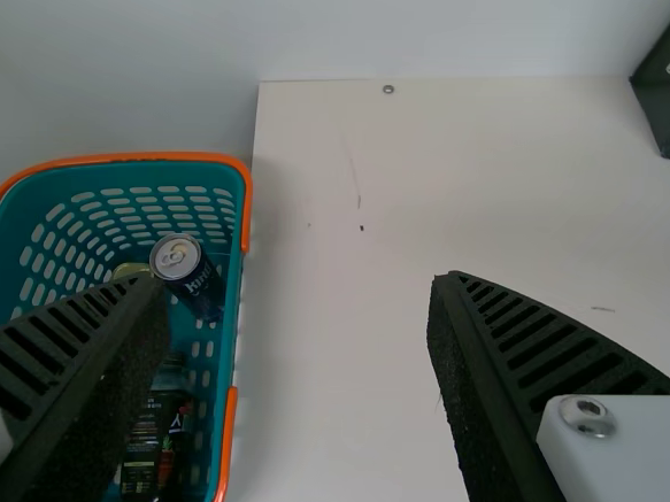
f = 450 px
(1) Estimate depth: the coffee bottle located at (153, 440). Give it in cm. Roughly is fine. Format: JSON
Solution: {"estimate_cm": 47}
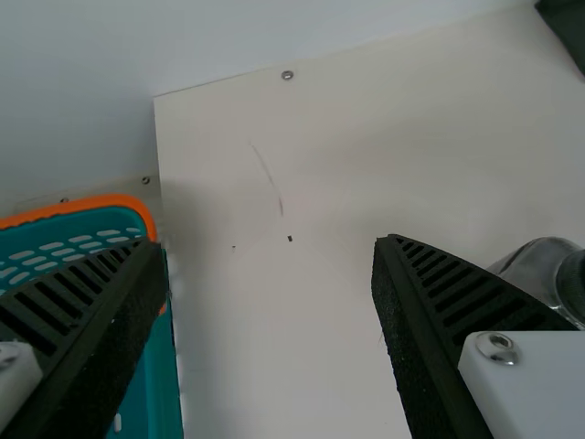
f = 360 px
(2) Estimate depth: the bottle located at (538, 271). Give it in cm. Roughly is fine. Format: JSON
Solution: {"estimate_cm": 19}
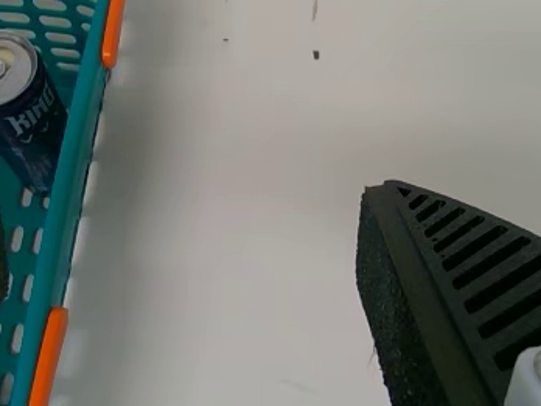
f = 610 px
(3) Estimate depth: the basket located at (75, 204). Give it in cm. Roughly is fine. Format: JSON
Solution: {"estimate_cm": 30}
